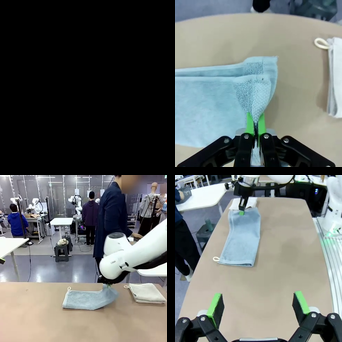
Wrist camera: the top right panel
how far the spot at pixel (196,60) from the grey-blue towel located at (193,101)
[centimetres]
Approximately 8.3 cm
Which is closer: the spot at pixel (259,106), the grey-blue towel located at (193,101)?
The spot at pixel (259,106)
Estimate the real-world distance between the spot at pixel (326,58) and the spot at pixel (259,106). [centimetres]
Approximately 20.5 cm
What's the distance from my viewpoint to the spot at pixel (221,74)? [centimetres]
Approximately 23.1 cm
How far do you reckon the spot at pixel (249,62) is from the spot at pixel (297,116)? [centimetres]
Approximately 17.7 cm
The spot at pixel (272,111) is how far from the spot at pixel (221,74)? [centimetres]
Approximately 12.3 cm
